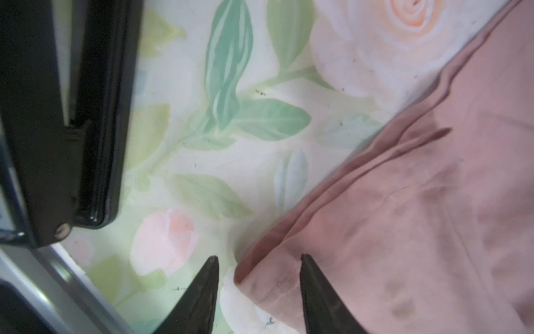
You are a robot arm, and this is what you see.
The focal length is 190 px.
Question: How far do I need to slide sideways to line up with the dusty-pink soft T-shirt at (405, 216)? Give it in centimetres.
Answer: 8.4 centimetres to the right, roughly.

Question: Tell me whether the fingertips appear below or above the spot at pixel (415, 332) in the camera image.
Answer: In the camera image, the fingertips are above the spot at pixel (415, 332).

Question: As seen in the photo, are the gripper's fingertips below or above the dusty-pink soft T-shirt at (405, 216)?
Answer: In the photo, the gripper's fingertips are below the dusty-pink soft T-shirt at (405, 216).

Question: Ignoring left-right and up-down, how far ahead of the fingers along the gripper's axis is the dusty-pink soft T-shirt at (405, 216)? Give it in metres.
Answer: About 0.020 metres along the axis.

